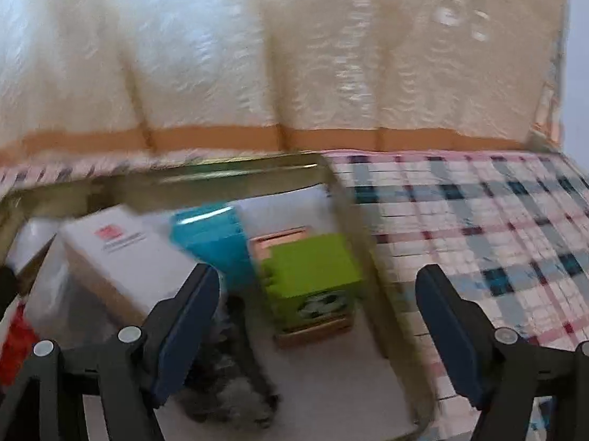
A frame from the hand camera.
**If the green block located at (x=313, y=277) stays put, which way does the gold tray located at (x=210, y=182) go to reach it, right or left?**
right

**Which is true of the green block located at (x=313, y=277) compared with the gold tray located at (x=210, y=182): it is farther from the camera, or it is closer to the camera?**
closer

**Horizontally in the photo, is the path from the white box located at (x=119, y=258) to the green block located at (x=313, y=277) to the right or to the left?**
right

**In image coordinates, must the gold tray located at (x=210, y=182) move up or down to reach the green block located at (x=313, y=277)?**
down

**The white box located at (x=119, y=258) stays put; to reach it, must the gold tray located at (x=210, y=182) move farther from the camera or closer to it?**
closer

